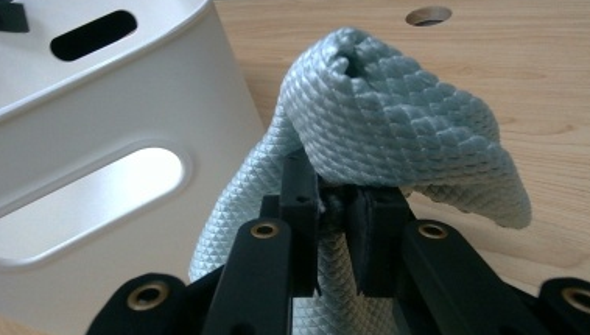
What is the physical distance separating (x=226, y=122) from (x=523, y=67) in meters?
0.257

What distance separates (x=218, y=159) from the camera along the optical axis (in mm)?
173

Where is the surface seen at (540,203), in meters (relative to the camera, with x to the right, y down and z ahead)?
(0.142, 0.021, 0.194)

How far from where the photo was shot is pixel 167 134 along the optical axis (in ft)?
0.503

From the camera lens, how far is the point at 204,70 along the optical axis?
14.9 cm

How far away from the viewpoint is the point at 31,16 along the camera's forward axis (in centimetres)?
28.6

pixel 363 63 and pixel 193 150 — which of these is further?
pixel 193 150

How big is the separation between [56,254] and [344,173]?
0.487 ft

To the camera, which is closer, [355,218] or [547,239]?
[355,218]

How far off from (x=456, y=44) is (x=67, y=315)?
1.230 ft

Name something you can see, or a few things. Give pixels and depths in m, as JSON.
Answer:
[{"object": "cloth", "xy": [402, 123], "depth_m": 0.080}]

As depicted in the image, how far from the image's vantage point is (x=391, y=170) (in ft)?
0.283

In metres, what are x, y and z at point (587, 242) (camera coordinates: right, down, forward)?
(0.151, 0.039, 0.173)

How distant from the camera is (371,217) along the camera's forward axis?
79 millimetres

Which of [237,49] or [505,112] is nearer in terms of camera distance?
[505,112]

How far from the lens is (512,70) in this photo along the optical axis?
280 millimetres

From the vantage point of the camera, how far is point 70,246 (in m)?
0.160

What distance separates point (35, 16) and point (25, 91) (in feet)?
0.218
